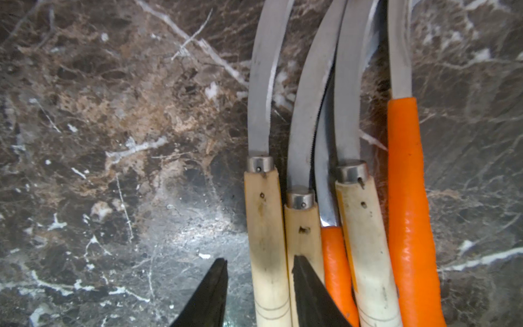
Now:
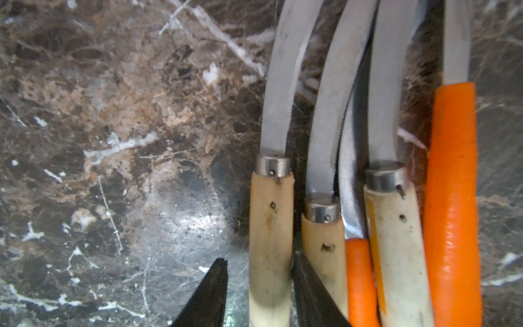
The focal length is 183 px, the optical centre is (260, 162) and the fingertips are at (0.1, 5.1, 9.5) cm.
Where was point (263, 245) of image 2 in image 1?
[258, 229]
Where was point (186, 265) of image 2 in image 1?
[188, 252]
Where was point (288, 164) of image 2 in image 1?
[271, 162]
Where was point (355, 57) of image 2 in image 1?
[322, 78]
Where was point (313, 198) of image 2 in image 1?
[293, 189]
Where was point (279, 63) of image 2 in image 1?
[256, 82]
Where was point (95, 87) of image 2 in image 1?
[118, 100]
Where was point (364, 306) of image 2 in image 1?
[340, 286]
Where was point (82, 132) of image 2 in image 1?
[105, 137]
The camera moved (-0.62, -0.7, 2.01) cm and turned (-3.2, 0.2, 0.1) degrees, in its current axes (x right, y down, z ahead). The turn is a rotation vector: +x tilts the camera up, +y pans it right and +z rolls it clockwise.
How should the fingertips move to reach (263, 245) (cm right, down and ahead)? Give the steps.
In image 1: (258, 229)
Lens distortion: small
With the camera's turn undone = (258, 229) rotated by (3.2, -0.2, -0.1) degrees = (258, 218)
Disparity in y = 218 - 245 = -27 px
Pixels from centre = 218 - 162 = 56 px
Depth = (focal length × move down - pixels from centre × move ahead) / disparity = (183 × (-0.7) - 56 × 2.01) / (-27) = (-128.1 - 112.56) / (-27) = -240.66 / (-27) = 8.9 cm
Right of the camera ≈ 0.2 cm
Down from the camera ≈ 3.8 cm
Offset = (right, down, depth) - fingertips = (0.2, 3.8, 8.9) - (0.1, 5.1, 9.5) = (0.1, -1.3, -0.6) cm
Would closing now pinch that exact spot? maybe
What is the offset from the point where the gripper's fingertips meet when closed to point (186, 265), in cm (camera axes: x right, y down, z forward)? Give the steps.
In image 1: (188, 252)
Lens distortion: small
With the camera's turn undone = (188, 252) rotated by (3.2, -0.2, -0.1) degrees = (189, 240)
Disparity in y = 240 - 265 = -25 px
Pixels from centre = 240 - 162 = 78 px
Depth = (focal length × move down - pixels from centre × move ahead) / disparity = (183 × (-0.7) - 78 × 2.01) / (-25) = (-128.1 - 156.78) / (-25) = -284.88 / (-25) = 11.4 cm
Right of the camera ≈ -4.6 cm
Down from the camera ≈ 6.0 cm
Offset = (right, down, depth) - fingertips = (-4.6, 6.0, 11.4) - (0.1, 5.1, 9.5) = (-4.7, 0.9, 1.9) cm
Would closing now pinch that exact spot? maybe
